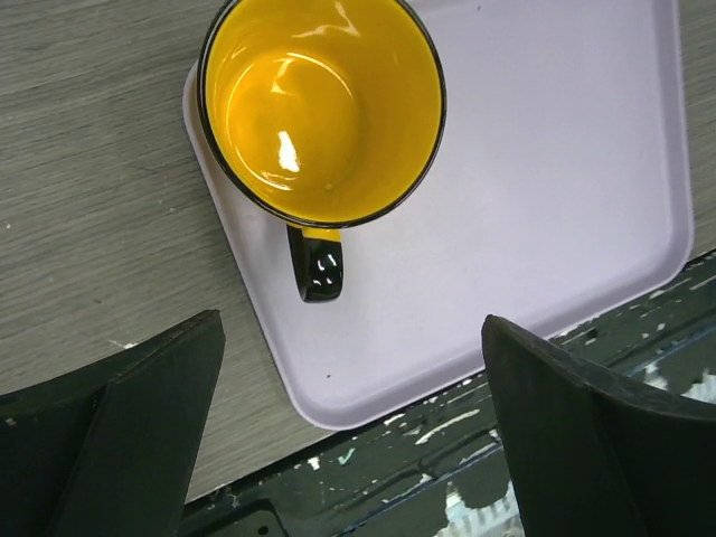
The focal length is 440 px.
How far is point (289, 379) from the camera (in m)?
0.257
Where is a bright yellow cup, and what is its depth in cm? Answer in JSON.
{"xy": [321, 92], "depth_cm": 22.3}
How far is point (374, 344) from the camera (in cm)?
27.0
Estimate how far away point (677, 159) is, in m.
0.308
